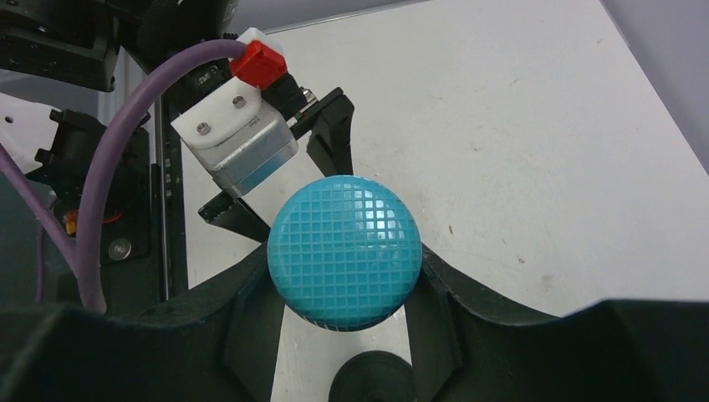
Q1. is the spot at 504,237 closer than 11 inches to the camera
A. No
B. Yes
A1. A

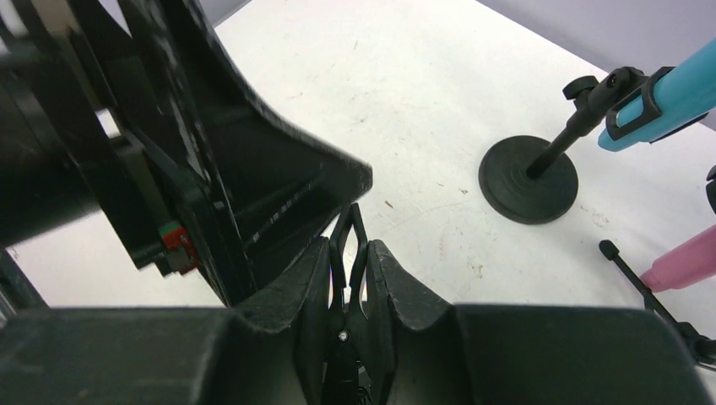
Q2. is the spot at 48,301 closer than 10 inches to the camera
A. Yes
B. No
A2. B

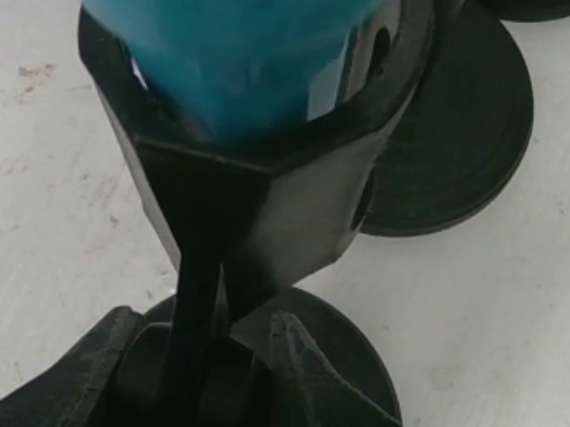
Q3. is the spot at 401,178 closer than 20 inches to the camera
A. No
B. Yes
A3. B

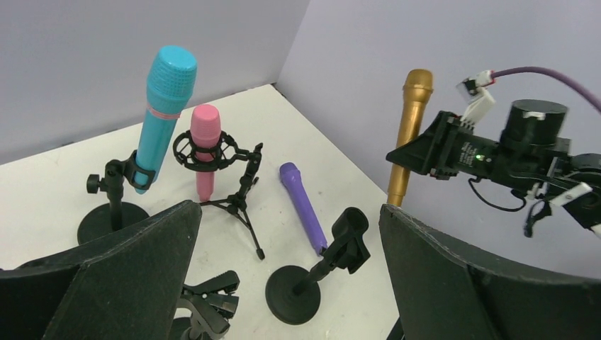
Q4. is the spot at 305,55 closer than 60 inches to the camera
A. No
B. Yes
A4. B

